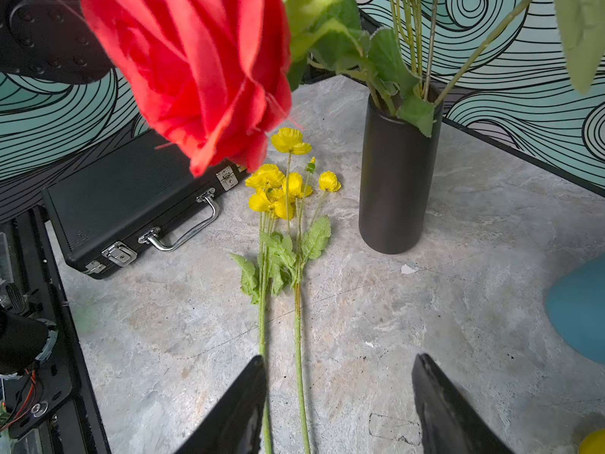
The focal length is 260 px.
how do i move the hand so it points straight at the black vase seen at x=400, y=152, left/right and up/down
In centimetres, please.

Right by 6.4 cm, up by 3.3 cm.

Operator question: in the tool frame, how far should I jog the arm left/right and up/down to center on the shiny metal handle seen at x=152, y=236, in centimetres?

Left by 30.0 cm, down by 11.4 cm.

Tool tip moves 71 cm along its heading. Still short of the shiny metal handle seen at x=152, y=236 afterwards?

No.

